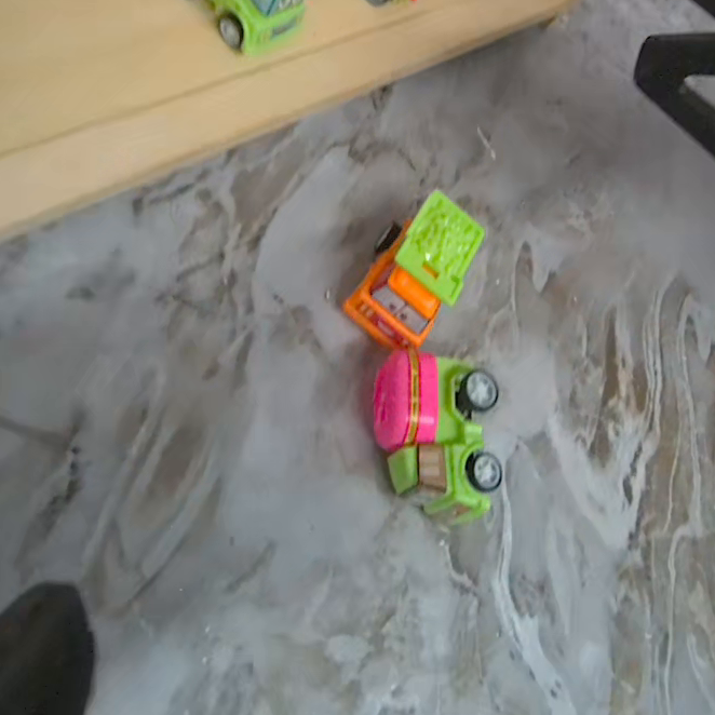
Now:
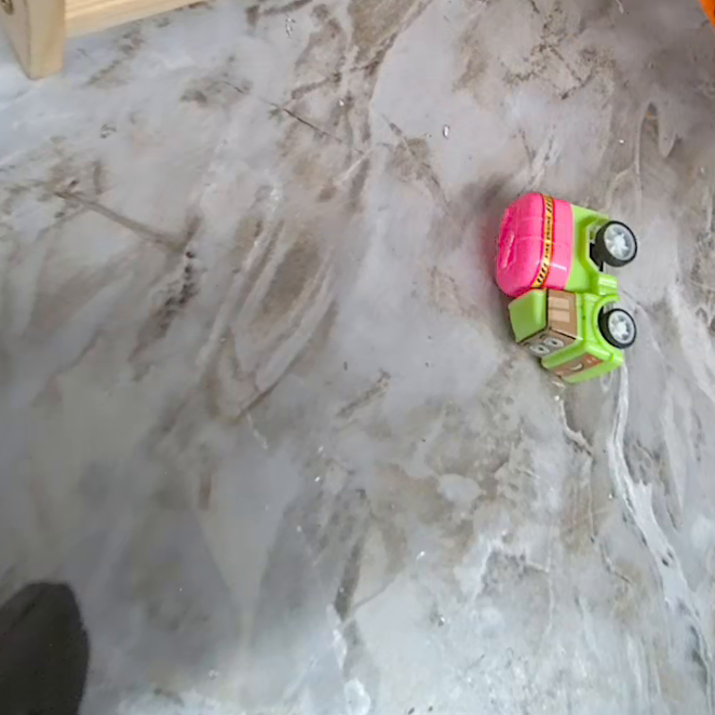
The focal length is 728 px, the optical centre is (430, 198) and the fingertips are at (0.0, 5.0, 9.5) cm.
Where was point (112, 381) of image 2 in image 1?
out of view
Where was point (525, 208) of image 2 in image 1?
[393, 368]
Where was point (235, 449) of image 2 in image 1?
[121, 641]
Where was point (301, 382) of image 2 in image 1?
[188, 563]
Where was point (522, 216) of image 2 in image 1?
[391, 376]
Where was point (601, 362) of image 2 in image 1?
[472, 508]
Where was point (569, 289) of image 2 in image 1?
[438, 442]
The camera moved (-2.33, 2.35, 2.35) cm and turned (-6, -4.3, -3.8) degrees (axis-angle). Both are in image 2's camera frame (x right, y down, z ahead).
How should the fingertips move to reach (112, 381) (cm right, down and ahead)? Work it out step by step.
Same point in image 1: out of view, so can't triangulate
Depth ≈ 17.2 cm
Right of the camera ≈ -7.5 cm
Down from the camera ≈ 4.0 cm
Offset = (right, down, depth) - fingertips = (-7.5, 4.0, 17.2) - (0.0, 5.0, 9.5) = (-7.5, -1.0, 7.7) cm
Would the fingertips close on that exact spot? no
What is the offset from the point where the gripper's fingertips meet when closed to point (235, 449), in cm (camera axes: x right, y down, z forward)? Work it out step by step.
Same point in image 1: (121, 641)
Lens distortion: small, but non-square pixels can throw off triangulation
Depth ≈ 18.0 cm
Right of the camera ≈ -4.8 cm
Down from the camera ≈ 5.8 cm
Offset = (right, down, depth) - fingertips = (-4.8, 5.8, 18.0) - (0.0, 5.0, 9.5) = (-4.8, 0.8, 8.5) cm
Would the fingertips close on that exact spot? no
